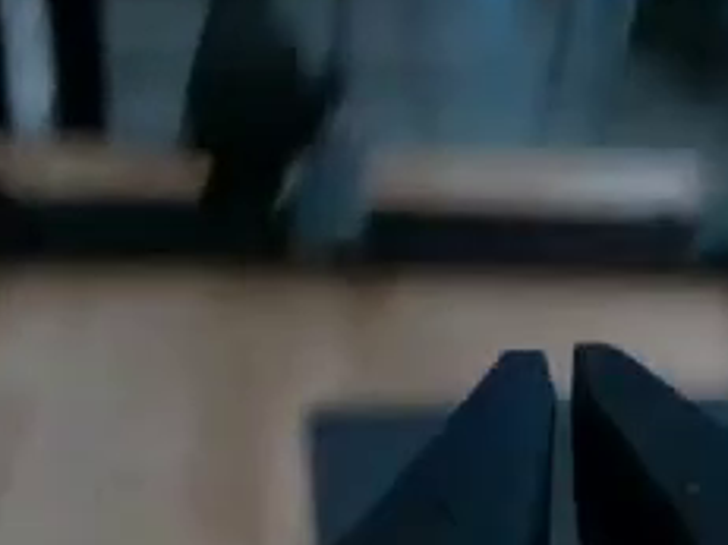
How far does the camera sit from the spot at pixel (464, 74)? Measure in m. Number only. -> 3.389
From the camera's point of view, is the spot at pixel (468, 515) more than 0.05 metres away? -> Yep.
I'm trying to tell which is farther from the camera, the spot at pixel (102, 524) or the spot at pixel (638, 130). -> spot at pixel (638, 130)
